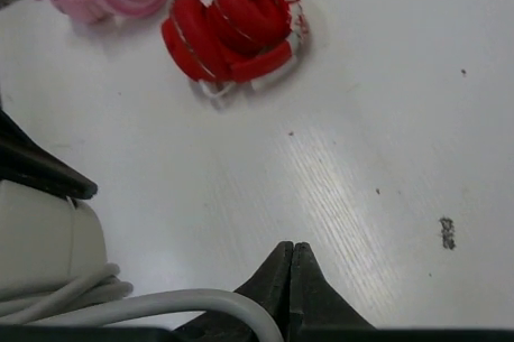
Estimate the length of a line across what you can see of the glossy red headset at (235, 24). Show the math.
True size ≈ 14.2 cm
Edges: (168, 48), (300, 2)
Apparent size = √((300 - 168)² + (48 - 2)²) = 140 px
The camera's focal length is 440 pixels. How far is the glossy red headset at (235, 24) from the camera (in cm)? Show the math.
Distance = focal length × true size / apparent size = 440 × 14.2 / 140 = 44.6 cm
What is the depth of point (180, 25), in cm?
42.1
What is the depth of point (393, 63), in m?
0.449
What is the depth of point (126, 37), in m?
0.534
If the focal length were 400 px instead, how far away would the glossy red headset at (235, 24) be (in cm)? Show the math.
Distance = focal length × true size / apparent size = 400 × 14.2 / 140 = 40.6 cm
